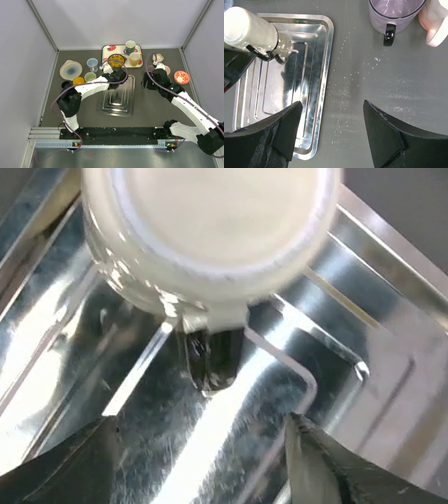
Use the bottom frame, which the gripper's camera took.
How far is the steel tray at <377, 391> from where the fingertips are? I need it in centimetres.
14.6cm
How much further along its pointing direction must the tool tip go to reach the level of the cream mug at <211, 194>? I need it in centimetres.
4.7cm
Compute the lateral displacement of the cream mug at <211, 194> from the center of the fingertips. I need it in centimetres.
right: 0.3cm
